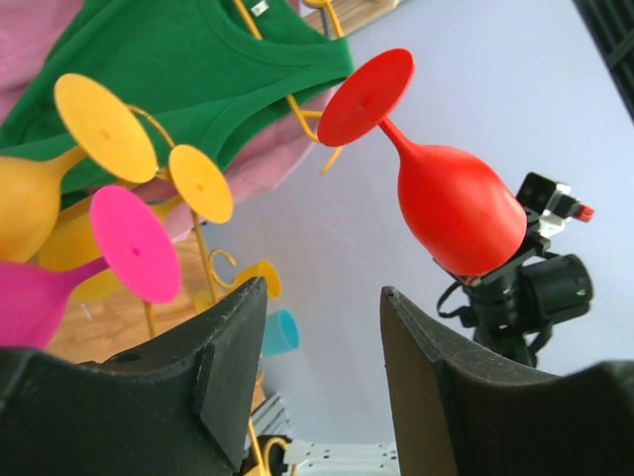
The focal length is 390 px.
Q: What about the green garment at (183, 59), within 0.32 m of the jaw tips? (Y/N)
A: N.
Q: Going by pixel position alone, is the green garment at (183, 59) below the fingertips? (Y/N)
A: N.
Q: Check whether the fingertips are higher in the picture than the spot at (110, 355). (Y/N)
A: Y.
